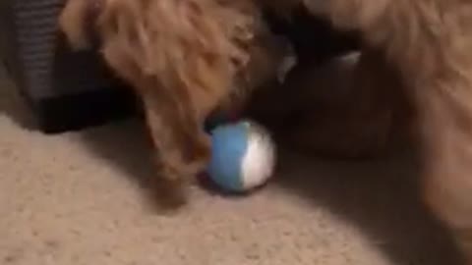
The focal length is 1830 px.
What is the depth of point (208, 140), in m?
1.877
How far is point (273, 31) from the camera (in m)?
1.942
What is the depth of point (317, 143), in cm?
199.9
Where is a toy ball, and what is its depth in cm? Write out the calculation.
Location: (241, 156)
Edges: (234, 191), (248, 121)
Apparent size = √((248 − 234)² + (191 − 121)²) = 71 px
Real size ≈ 7.5 cm
Distance from the camera = focal length × real size ÷ apparent size = 1830 × 7.5 ÷ 71 = 193.3 cm
